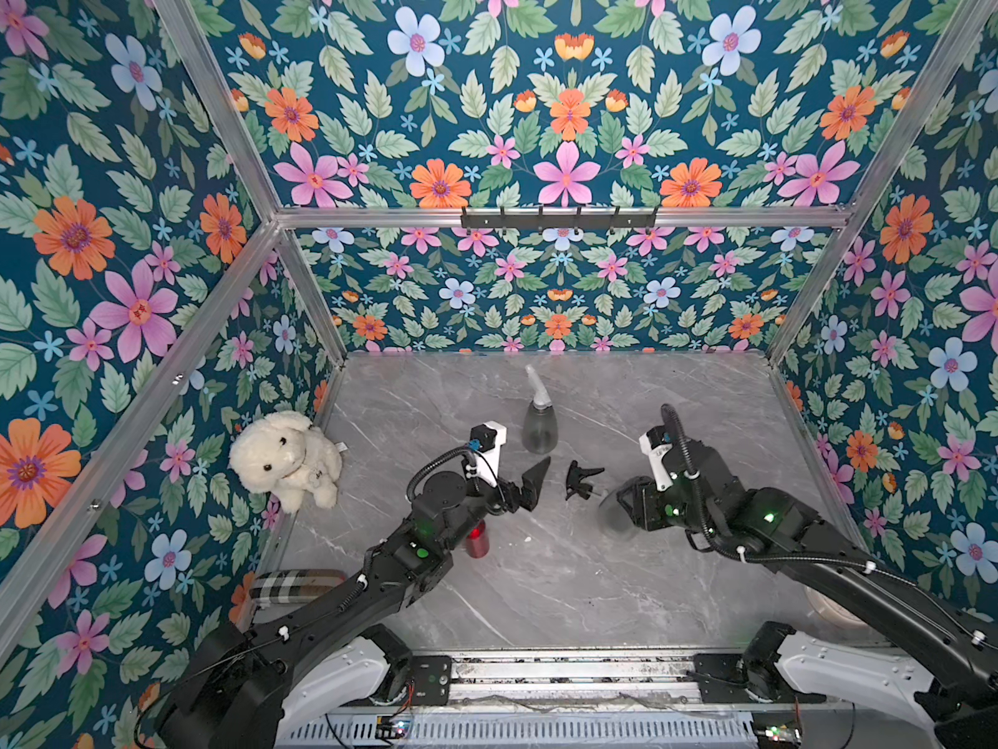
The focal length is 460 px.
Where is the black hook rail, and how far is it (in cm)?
(540, 221), 94.3 cm
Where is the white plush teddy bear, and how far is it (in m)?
(283, 455), 0.835 m
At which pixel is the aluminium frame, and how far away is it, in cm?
(280, 225), 94.9 cm
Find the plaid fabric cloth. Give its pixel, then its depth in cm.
(269, 591), 81.1 cm
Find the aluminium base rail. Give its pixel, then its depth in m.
(430, 678), 0.756 m
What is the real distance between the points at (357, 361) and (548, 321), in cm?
52.7
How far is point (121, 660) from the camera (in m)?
0.631
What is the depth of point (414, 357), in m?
1.239
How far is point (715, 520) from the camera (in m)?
0.540
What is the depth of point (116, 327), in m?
0.627
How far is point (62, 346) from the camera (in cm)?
55.2
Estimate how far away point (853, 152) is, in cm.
86.8
